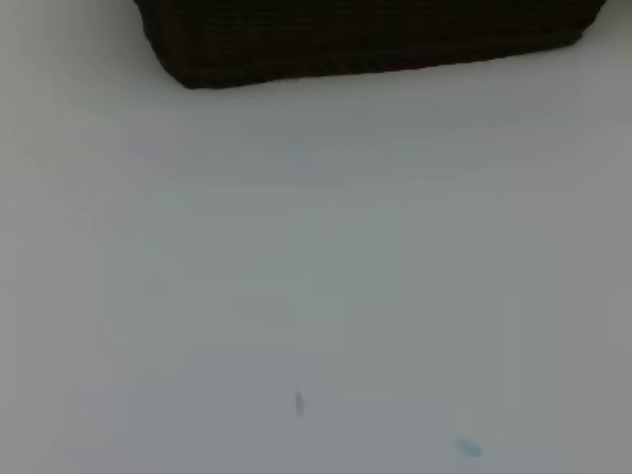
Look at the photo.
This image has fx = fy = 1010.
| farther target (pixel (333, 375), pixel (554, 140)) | Pixel (554, 140) |
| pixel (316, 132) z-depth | 53.3 centimetres |
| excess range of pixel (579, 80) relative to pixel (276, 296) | 10.8 centimetres |
